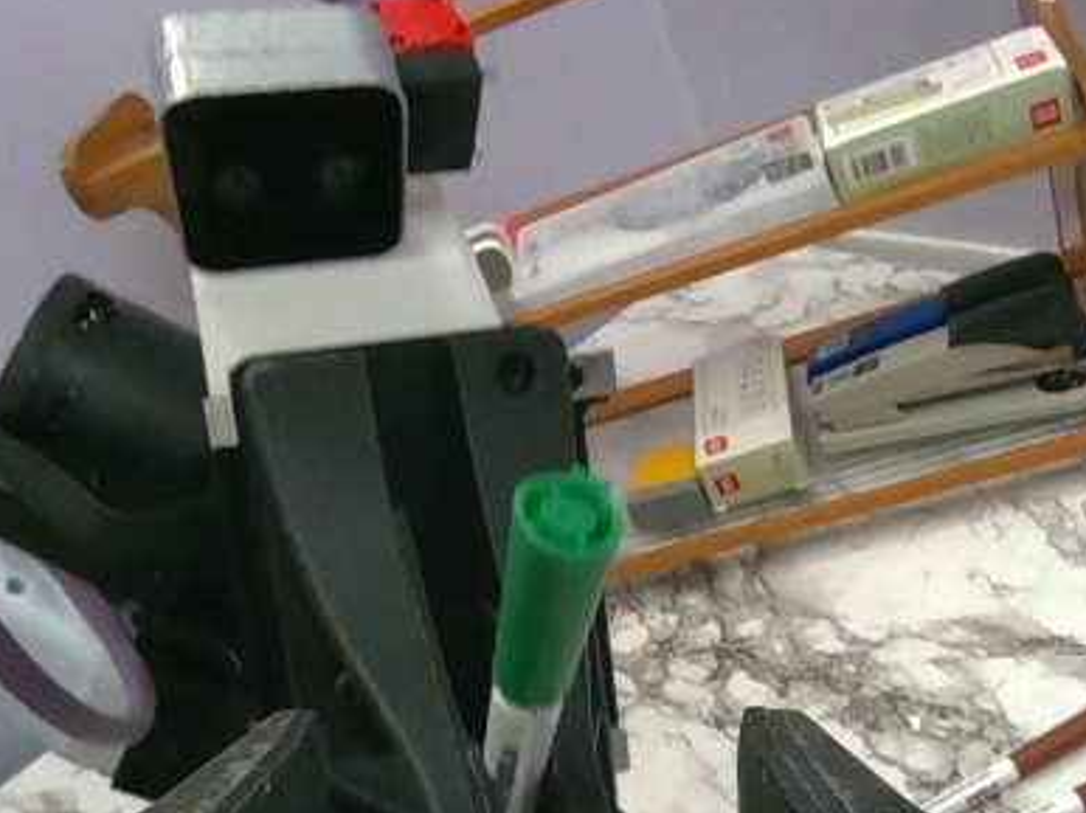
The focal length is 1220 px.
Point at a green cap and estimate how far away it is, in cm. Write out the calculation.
Pixel: (569, 527)
Edge pixels: (505, 581), (600, 593)
Size in the image = sqrt((600 - 505)**2 + (593 - 581)**2) = 96 px
Physical size ~ 1.1 cm
Depth = focal length * physical size / size in the image = 1220 * 1.1 / 96 = 14.0 cm
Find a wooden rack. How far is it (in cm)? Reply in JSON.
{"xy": [113, 170], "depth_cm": 61.6}
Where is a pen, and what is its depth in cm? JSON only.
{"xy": [1084, 724], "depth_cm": 49.2}
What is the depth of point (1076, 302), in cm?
61.7
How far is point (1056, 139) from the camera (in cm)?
54.5
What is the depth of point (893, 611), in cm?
59.3
